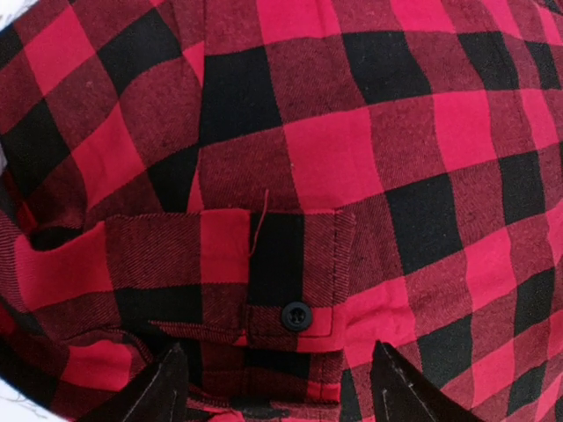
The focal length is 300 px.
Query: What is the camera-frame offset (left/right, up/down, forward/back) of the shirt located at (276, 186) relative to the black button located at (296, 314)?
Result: Left 0.8 cm, up 5.2 cm, forward 0.7 cm.
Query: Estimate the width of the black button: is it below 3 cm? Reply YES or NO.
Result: YES.
